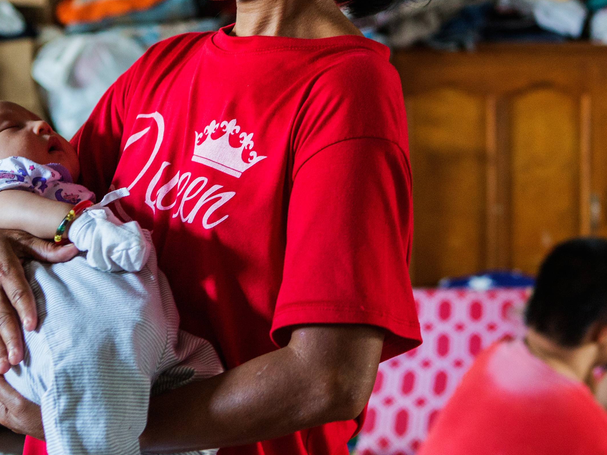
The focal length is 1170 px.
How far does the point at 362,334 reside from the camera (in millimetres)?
998

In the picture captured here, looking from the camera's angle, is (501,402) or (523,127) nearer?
(501,402)

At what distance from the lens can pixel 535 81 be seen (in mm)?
3950

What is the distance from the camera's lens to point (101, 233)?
106 centimetres

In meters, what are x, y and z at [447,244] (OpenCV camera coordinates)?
(0.51, 0.06, 4.09)

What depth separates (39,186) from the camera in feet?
3.92

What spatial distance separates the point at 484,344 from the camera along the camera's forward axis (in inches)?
142

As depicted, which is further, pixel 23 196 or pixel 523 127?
pixel 523 127

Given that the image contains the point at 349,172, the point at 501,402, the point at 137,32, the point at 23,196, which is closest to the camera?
the point at 349,172

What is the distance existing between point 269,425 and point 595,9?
127 inches

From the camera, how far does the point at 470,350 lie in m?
3.60

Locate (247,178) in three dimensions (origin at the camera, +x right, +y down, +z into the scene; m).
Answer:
(-0.05, -0.05, 1.06)

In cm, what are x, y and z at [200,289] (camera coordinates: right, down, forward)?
(-9, 6, 110)

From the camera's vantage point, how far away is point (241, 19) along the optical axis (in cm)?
117

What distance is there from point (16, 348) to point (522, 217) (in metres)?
3.15

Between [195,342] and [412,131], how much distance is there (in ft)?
10.0

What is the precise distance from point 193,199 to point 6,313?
7.6 inches

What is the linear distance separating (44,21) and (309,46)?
3045 mm

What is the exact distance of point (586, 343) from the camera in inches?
91.3

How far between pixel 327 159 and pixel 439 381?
266 cm

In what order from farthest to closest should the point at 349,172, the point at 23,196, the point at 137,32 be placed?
the point at 137,32 → the point at 23,196 → the point at 349,172

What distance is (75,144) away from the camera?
1329 mm

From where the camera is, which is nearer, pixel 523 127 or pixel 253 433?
pixel 253 433
